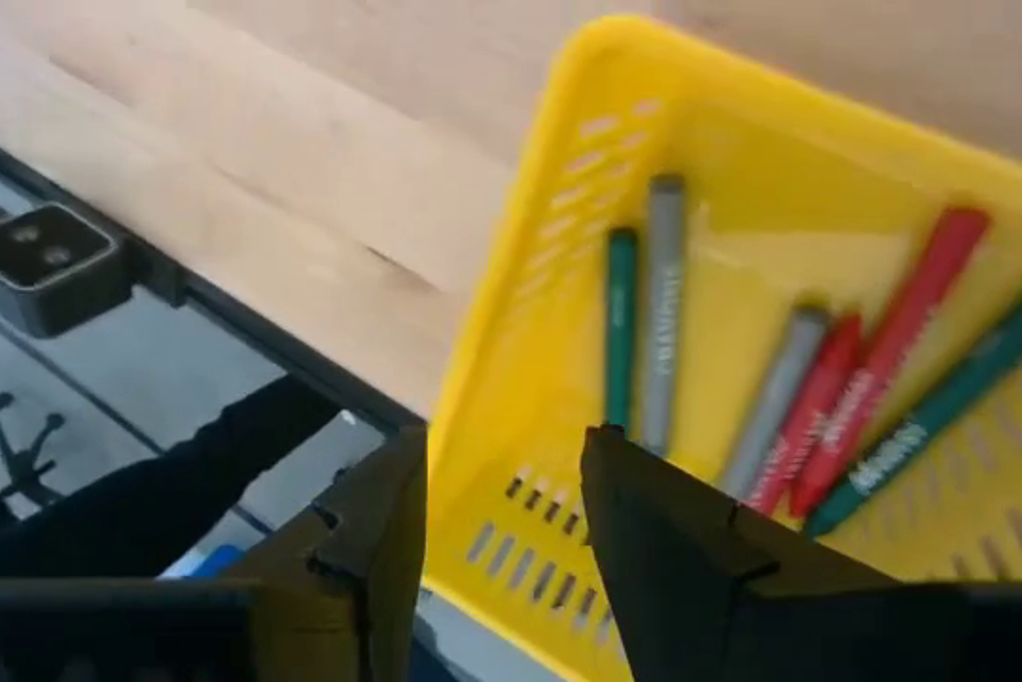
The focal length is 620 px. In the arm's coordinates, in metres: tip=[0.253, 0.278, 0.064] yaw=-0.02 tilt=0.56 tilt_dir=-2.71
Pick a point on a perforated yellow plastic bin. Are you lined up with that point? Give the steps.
Perforated yellow plastic bin: pixel (826, 182)
Going straight down, the gripper lands at: (623, 289)
Error right in the image ~ 0.036 m
Error up in the image ~ 0.033 m
Image right, in the arm's axes = (cos(yaw), sin(yaw)) = (cos(-0.02), sin(-0.02)) = (1.000, -0.020)
Image up, in the arm's axes = (-sin(yaw), cos(yaw)) = (0.020, 1.000)
Move = error right * image right + error up * image up = 0.036 * (1.000, -0.020) + 0.033 * (0.020, 1.000) = (0.037, 0.032) m
Goal = tip + move = (0.253, 0.278) + (0.037, 0.032) = (0.290, 0.310) m
Distance to move = sqrt(0.037**2 + 0.032**2) = 0.049 m
Lined up (within 0.02 m)? 0.049 >= 0.02, so no
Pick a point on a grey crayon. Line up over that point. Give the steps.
Grey crayon: pixel (809, 323)
Going straight down, the gripper lands at: (623, 289)
Error right in the image ~ 0.043 m
Error up in the image ~ 0.003 m
Image right, in the arm's axes = (cos(yaw), sin(yaw)) = (cos(-0.02), sin(-0.02)) = (1.000, -0.020)
Image up, in the arm's axes = (-sin(yaw), cos(yaw)) = (0.020, 1.000)
Move = error right * image right + error up * image up = 0.043 * (1.000, -0.020) + 0.003 * (0.020, 1.000) = (0.043, 0.002) m
Goal = tip + move = (0.253, 0.278) + (0.043, 0.002) = (0.296, 0.280) m
Distance to move = sqrt(0.043**2 + 0.002**2) = 0.043 m
Already lined up (within 0.02 m)? 0.043 >= 0.02, so no
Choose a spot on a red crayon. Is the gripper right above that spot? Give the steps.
Red crayon: pixel (960, 228)
Going straight down, the gripper lands at: (623, 289)
Error right in the image ~ 0.061 m
Error up in the image ~ 0.029 m
Image right, in the arm's axes = (cos(yaw), sin(yaw)) = (cos(-0.02), sin(-0.02)) = (1.000, -0.020)
Image up, in the arm's axes = (-sin(yaw), cos(yaw)) = (0.020, 1.000)
Move = error right * image right + error up * image up = 0.061 * (1.000, -0.020) + 0.029 * (0.020, 1.000) = (0.062, 0.028) m
Goal = tip + move = (0.253, 0.278) + (0.062, 0.028) = (0.315, 0.306) m
Distance to move = sqrt(0.062**2 + 0.028**2) = 0.068 m
Lined up (within 0.02 m)? 0.068 >= 0.02, so no
